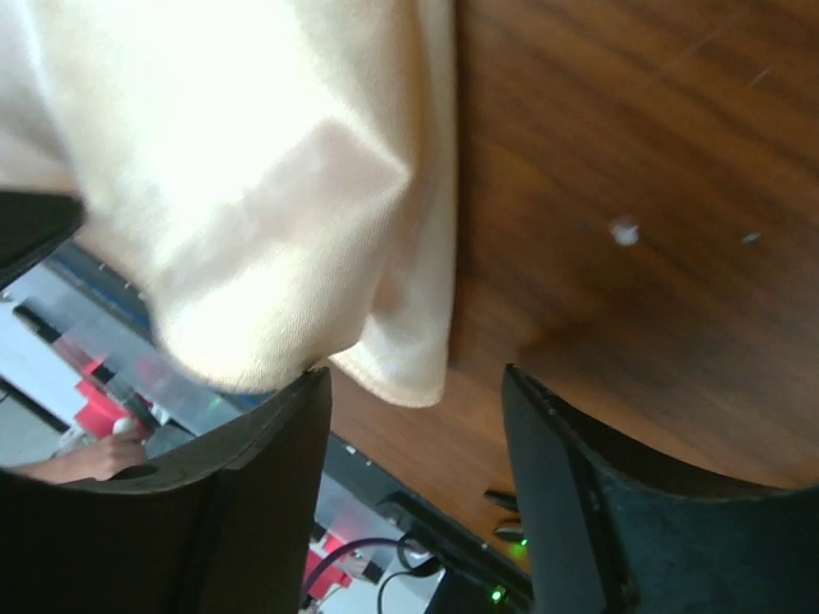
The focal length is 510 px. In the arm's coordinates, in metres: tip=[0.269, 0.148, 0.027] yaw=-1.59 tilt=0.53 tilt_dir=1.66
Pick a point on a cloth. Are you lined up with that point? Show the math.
Cloth: at (254, 150)
Where the gripper would land: (427, 357)
Gap right in the picture ≈ -0.044 m
Gap up in the picture ≈ 0.060 m
Picture right, in the arm's axes = (cos(yaw), sin(yaw)) = (cos(-1.59), sin(-1.59)) = (-0.019, -1.000)
Picture up, in the arm's axes = (-sin(yaw), cos(yaw)) = (1.000, -0.019)
Move = gap right · picture right + gap up · picture up = -0.044 · (-0.019, -1.000) + 0.060 · (1.000, -0.019) = (0.061, 0.043) m
Target = tip + move = (0.269, 0.148) + (0.061, 0.043) = (0.330, 0.191) m
Length of the move = √(0.061² + 0.043²) = 0.075 m
Lined up (within 0.02 m)? 0.075 ≥ 0.02, so no
